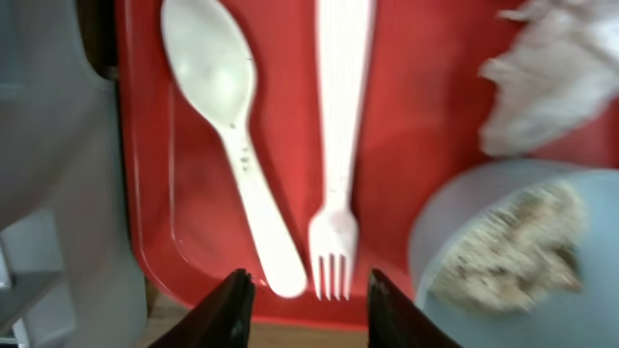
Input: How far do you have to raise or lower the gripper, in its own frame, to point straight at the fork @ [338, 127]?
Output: 2.7 cm up
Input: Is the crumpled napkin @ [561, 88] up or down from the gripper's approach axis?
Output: Up
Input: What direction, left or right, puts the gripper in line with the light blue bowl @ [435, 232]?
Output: Right
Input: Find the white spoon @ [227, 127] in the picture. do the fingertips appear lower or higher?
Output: Lower
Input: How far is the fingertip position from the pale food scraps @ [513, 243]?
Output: 12.0 cm
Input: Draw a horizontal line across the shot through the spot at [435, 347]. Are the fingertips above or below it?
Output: Above
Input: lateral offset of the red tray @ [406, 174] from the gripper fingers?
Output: 5.1 cm right
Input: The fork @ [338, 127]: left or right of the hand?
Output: Right
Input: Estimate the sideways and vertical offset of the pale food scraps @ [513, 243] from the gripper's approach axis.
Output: 10.3 cm right and 2.8 cm down
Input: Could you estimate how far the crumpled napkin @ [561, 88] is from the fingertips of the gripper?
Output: 12.6 cm
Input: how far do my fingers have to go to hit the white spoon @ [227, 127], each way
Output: 3.8 cm left, 2.8 cm up and 7.0 cm forward
